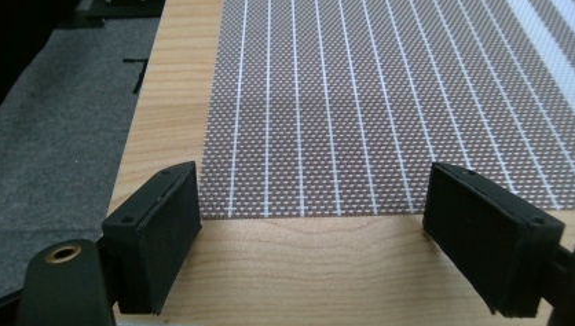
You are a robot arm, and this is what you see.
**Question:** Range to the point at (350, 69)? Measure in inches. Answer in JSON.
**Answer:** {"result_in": 5.4}

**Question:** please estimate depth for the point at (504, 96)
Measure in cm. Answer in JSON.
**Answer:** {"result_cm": 12.8}

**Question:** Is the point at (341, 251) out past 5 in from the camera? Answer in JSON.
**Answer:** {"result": false}

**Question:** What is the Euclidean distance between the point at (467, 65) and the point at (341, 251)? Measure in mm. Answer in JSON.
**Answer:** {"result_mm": 106}

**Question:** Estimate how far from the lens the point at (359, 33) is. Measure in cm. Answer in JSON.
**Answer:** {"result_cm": 14.9}

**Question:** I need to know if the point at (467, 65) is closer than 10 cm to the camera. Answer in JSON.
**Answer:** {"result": false}

